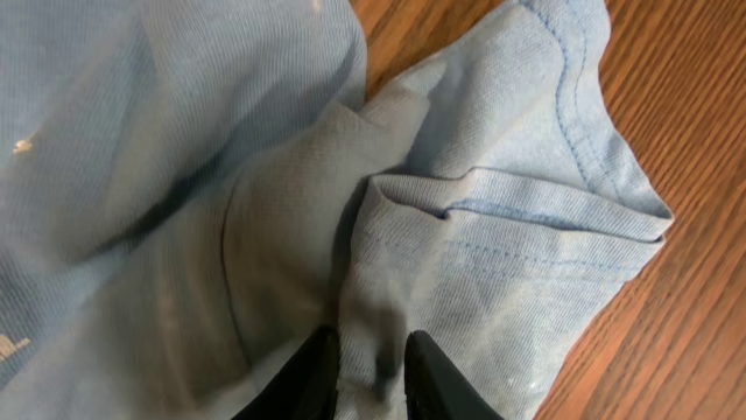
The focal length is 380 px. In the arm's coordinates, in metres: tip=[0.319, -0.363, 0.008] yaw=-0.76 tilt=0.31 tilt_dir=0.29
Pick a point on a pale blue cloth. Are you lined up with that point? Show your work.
Pale blue cloth: pixel (208, 233)
Spot straight below the gripper: (371, 345)
Error right in the image ≈ -0.037 m
Error up in the image ≈ 0.029 m
Image right, in the arm's axes = (cos(yaw), sin(yaw)) = (cos(-0.76), sin(-0.76)) = (0.725, -0.689)
Image up, in the arm's axes = (-sin(yaw), cos(yaw)) = (0.689, 0.725)
Move = error right · image right + error up · image up = -0.037 · (0.725, -0.689) + 0.029 · (0.689, 0.725) = (-0.007, 0.047) m
Target = tip + move = (0.319, -0.363) + (-0.007, 0.047) = (0.312, -0.316) m
Distance to move = √((-0.007)² + 0.047²) = 0.048 m
Lined up (within 0.02 m)? 0.048 ≥ 0.02, so no
